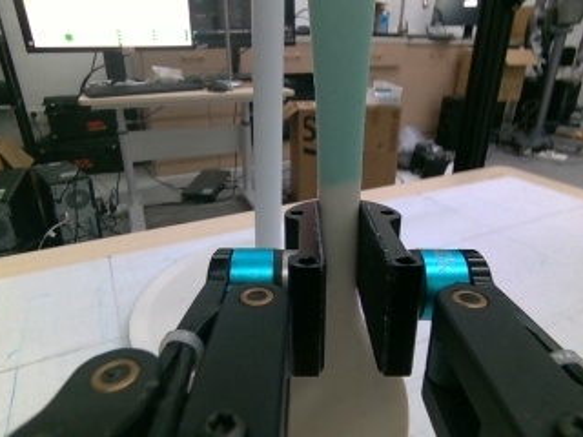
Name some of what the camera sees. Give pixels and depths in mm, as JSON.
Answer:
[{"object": "green handle", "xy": [339, 90], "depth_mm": 83}]

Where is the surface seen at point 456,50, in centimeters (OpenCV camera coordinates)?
(126.7, -129.5, 299.4)

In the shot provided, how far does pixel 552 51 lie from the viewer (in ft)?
9.708

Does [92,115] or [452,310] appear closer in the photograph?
[452,310]

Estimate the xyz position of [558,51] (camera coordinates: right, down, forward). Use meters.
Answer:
(2.038, -1.273, 2.946)

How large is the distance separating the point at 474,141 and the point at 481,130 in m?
0.041

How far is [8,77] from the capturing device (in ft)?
7.507

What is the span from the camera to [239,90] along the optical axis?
160.4cm

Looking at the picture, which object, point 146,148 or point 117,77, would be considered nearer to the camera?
point 117,77

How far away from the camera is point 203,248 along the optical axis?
0.411m

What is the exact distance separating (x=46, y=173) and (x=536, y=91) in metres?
3.578

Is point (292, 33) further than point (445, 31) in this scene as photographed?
No

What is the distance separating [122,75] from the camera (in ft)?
5.491

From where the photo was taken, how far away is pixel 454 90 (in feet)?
10.244

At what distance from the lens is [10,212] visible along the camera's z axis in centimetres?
131.1

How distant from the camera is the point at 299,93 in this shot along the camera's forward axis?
8.934 feet

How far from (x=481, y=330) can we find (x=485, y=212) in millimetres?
486

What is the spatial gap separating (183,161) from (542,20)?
109.80 inches
